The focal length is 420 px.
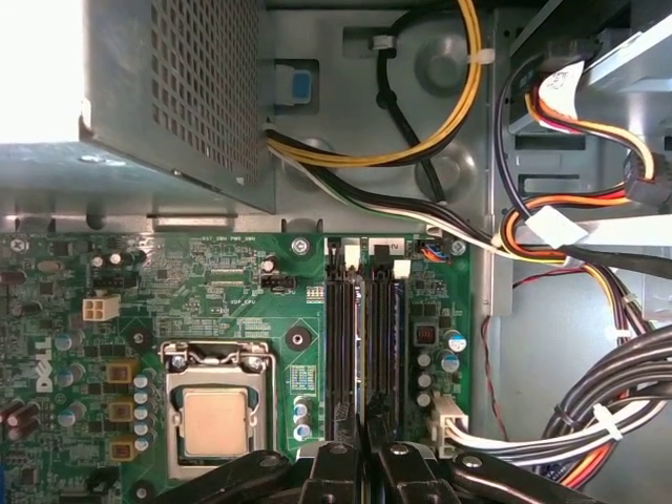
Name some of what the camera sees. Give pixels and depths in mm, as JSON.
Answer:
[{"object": "processor socket", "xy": [215, 421], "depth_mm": 190}]

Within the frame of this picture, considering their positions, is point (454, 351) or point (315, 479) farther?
point (454, 351)

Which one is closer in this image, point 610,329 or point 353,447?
point 353,447

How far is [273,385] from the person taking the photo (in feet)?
0.63

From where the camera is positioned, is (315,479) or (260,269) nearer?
(315,479)

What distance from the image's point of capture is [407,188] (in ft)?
0.66

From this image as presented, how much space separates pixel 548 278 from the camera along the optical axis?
20.6 centimetres

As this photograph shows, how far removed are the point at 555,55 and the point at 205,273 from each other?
161 mm

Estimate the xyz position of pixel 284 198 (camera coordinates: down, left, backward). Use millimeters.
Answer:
(-28, 24, -202)

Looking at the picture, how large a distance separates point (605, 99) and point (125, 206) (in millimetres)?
176

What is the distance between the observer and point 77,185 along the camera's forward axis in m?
0.09

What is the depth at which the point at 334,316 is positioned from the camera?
0.618 feet

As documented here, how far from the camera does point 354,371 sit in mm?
186

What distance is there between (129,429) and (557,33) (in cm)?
24.6

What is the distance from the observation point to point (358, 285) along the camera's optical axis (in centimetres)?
18.4

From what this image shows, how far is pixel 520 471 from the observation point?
0.308 ft

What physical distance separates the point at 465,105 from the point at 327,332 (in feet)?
0.36

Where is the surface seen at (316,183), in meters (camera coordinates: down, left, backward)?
(-0.033, 0.008, -0.183)
